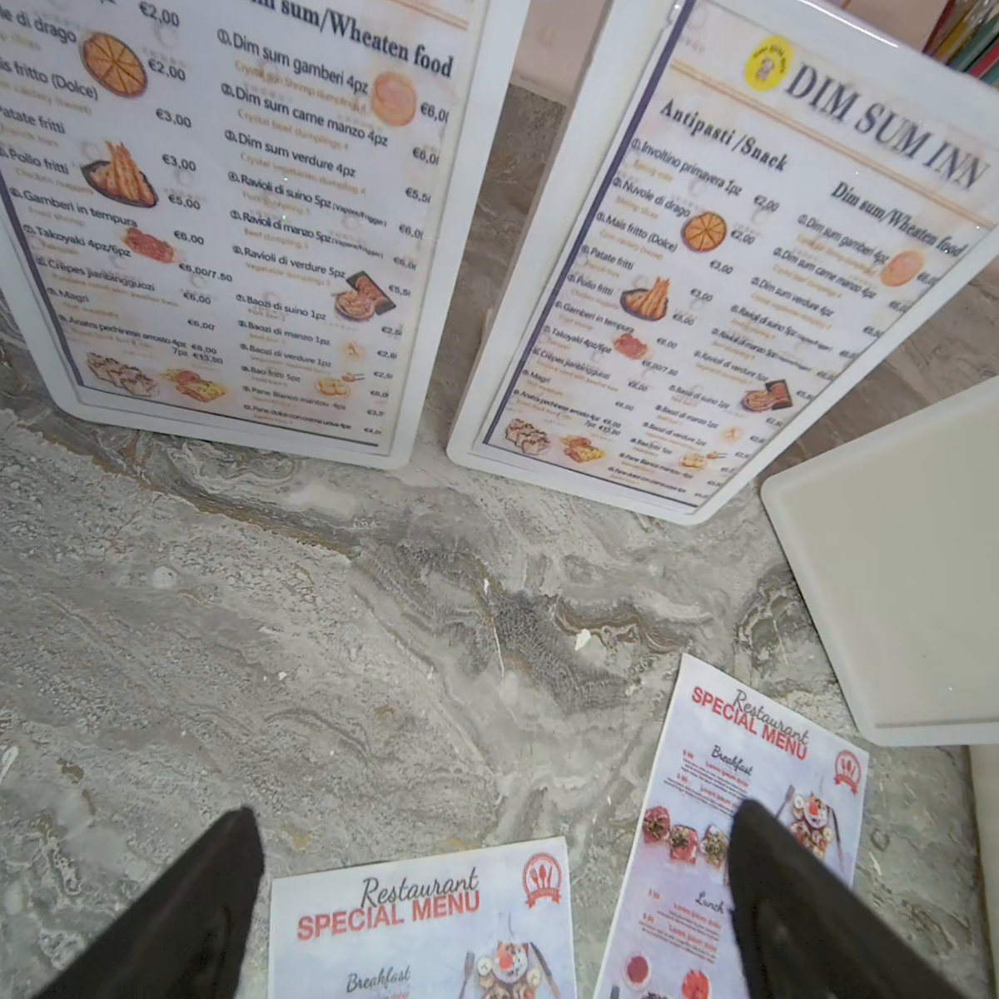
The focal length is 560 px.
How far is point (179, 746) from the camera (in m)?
0.247
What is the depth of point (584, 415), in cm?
28.0
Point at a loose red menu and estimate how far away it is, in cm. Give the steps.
Position in the image: (424, 917)
Edges: (270, 918), (571, 918)
Size in pixels = 571 − 270 = 301 px
True size ≈ 13.9 cm
Distance from the camera = focal length × true size / size in pixels = 560 × 13.9 / 301 = 25.9 cm
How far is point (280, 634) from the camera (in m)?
0.270
